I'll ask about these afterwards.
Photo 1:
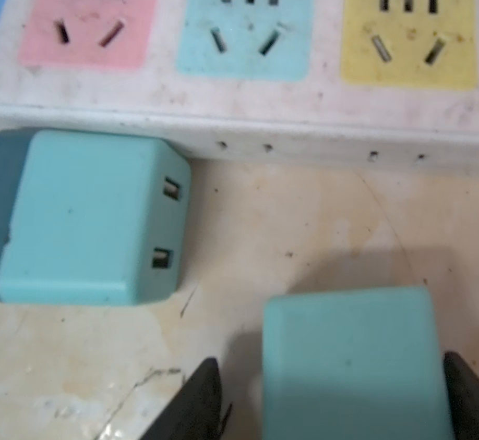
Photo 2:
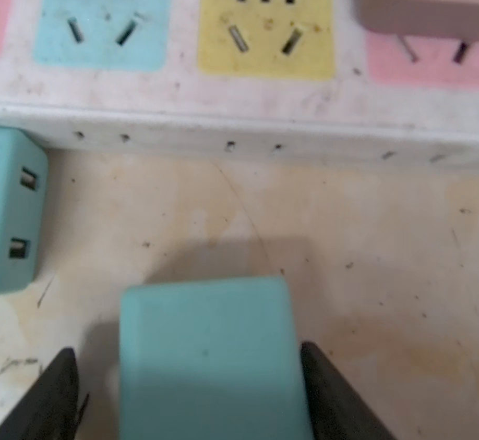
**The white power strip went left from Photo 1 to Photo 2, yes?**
Yes.

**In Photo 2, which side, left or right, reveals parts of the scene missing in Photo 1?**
Right.

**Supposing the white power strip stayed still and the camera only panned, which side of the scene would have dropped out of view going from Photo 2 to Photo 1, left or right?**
Right.

